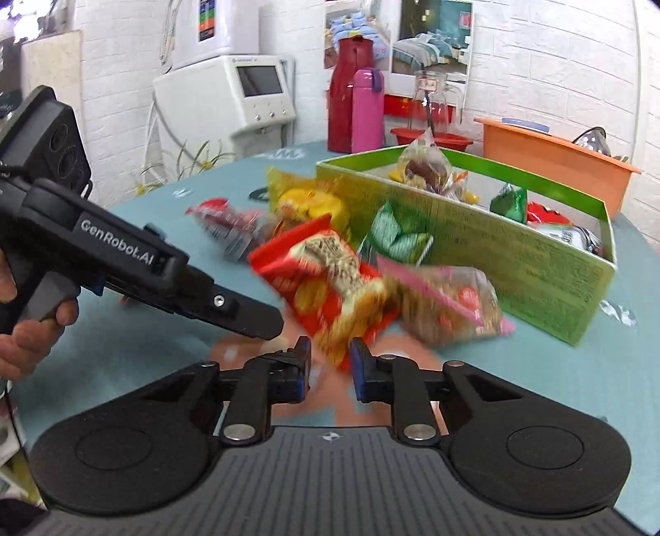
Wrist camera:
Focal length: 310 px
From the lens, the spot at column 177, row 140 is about 815 millimetres away.
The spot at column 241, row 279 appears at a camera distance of 240 millimetres.
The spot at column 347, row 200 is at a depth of 271 millimetres.
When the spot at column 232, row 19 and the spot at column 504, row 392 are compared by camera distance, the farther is the spot at column 232, row 19.
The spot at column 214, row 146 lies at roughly 753 millimetres from the camera.
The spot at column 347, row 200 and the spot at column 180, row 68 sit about 855 millimetres from each other.
